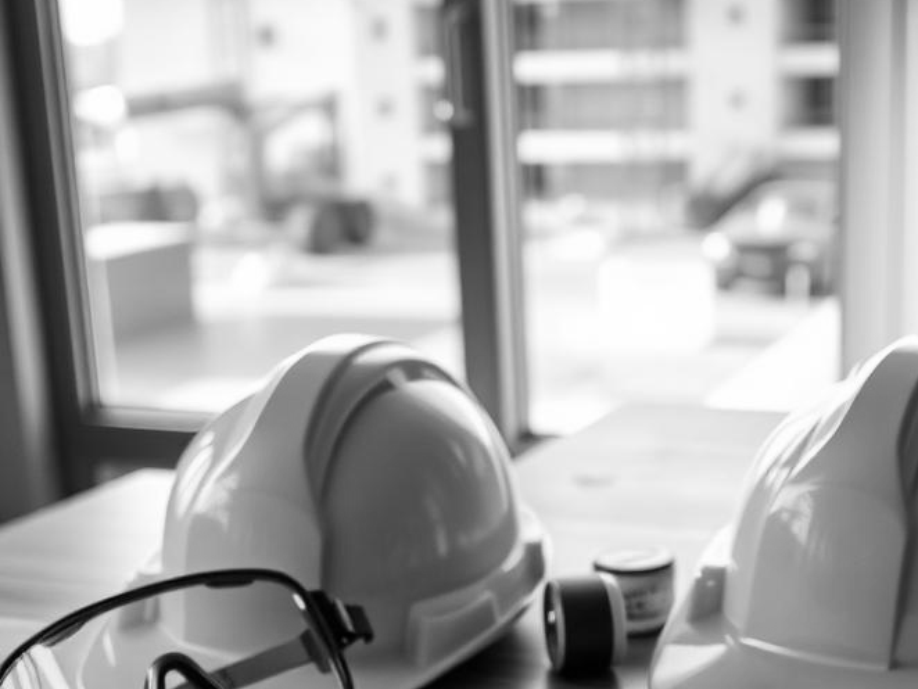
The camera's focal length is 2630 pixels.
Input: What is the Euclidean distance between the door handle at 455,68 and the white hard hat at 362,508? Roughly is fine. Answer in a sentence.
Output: Between the door handle at 455,68 and the white hard hat at 362,508, the distance is 1.6 m.
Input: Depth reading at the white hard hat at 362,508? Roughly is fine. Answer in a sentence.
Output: Judging by eye, the white hard hat at 362,508 is 1.6 m from the camera.
